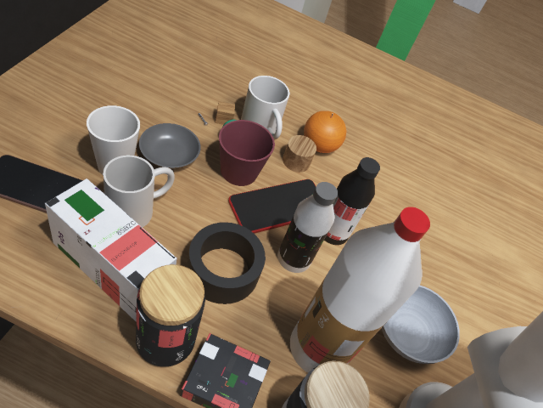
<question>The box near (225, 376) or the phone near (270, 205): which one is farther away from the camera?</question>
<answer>the phone</answer>
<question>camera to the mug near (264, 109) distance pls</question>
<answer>88.2 cm</answer>
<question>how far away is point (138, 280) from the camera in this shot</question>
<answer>61.0 cm</answer>
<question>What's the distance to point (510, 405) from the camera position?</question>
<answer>48.1 cm</answer>
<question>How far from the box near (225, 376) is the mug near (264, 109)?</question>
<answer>45.5 cm</answer>
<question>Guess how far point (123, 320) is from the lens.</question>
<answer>67.6 cm</answer>
